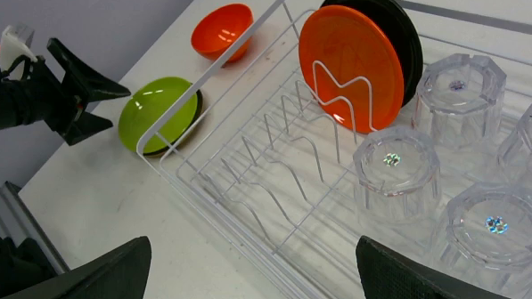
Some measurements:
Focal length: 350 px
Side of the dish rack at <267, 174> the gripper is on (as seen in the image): left
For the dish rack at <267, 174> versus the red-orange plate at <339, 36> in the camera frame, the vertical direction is down.
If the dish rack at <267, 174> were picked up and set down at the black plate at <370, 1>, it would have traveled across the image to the right.
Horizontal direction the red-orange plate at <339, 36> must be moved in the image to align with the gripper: left.
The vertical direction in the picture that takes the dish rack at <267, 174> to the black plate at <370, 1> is up.
